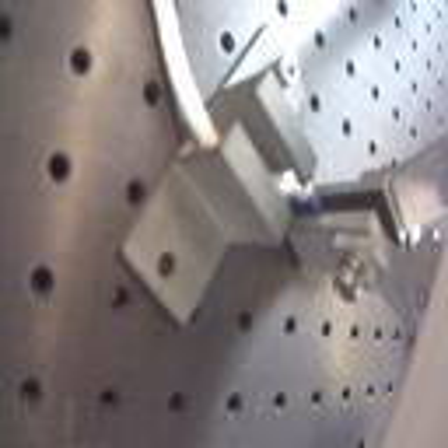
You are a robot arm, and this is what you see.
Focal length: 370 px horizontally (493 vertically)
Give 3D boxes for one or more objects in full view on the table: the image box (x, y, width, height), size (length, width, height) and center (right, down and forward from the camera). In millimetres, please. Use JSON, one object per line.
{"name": "metal angle bracket", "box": [122, 126, 168, 200], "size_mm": [35, 28, 27], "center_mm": [-6, 3, 105]}

